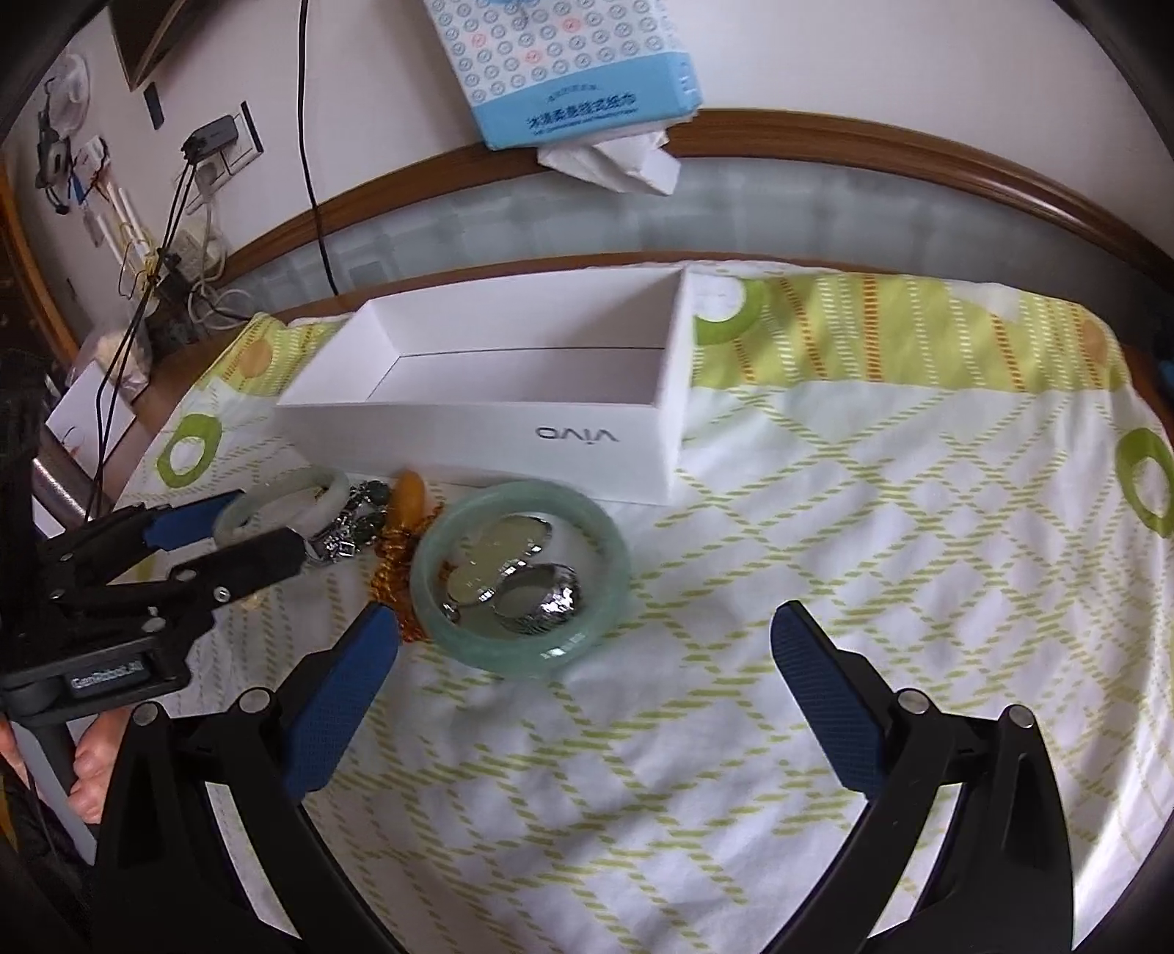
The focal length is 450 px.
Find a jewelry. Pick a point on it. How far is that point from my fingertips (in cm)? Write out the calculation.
Where the fingertips would meet: pixel (586, 606), depth ≈ 12.9 cm
Jewelry: pixel (536, 597), depth ≈ 13.1 cm
Forward = object depth - fingertip depth = 13.1 - 12.9 = 0.2 cm
Right of the fingertips ≈ -1.5 cm
Down from the fingertips ≈ -0.2 cm
Total distance = sqrt(forward^2 + right^2 + down^2) = sqrt(0.2^2 + (-1.5)^2 + (-0.2)^2) = 1.5 cm
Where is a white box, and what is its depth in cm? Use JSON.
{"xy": [556, 376], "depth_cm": 21.7}
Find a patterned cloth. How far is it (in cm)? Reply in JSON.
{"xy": [943, 465], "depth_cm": 14.1}
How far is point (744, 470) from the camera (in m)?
0.162
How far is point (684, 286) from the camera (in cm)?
16.8
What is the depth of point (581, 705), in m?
0.119
